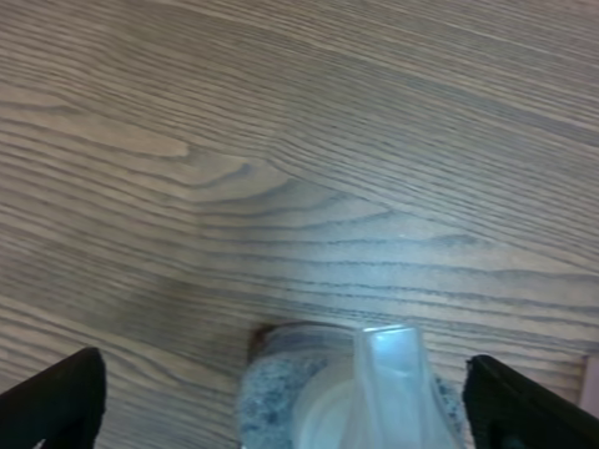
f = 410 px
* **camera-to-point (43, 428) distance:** 7 cm
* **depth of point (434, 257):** 25 cm
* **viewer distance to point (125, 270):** 24 cm
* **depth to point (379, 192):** 25 cm
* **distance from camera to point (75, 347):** 23 cm
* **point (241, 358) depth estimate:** 24 cm
